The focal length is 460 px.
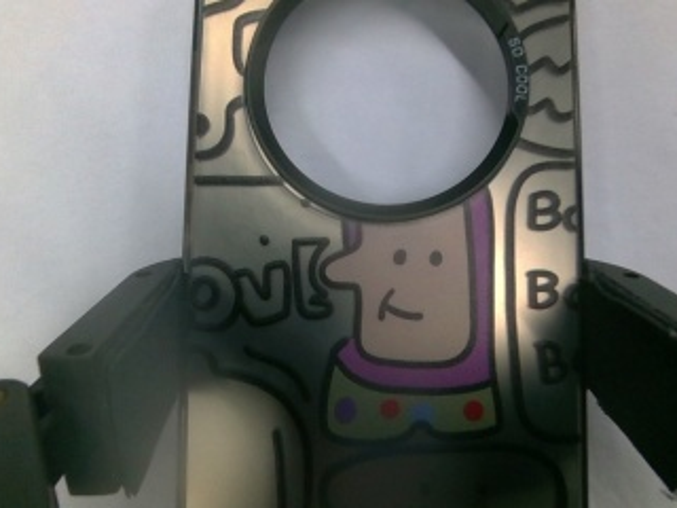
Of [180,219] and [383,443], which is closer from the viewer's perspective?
[383,443]

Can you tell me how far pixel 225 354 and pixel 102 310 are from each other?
0.068ft

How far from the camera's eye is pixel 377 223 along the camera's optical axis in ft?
0.25

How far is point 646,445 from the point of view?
0.07 meters

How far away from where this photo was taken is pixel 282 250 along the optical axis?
7.8 centimetres

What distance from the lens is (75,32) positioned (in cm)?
11.7

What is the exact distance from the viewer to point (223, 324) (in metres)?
0.08

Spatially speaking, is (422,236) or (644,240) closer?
(422,236)

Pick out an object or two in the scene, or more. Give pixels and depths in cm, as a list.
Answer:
- case (386,307): 7.6 cm

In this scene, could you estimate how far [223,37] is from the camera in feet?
0.27

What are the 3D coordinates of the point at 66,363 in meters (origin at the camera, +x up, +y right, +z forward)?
(-0.014, -0.036, 0.060)

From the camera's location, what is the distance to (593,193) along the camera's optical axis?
4.40 inches

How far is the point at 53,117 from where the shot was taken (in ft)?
0.38

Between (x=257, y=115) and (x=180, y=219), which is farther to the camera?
(x=180, y=219)

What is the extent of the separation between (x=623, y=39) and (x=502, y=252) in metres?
0.07

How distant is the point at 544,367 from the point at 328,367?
0.04m

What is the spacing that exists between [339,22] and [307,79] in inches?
0.63

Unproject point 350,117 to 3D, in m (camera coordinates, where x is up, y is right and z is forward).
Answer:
(0.033, 0.003, 0.111)
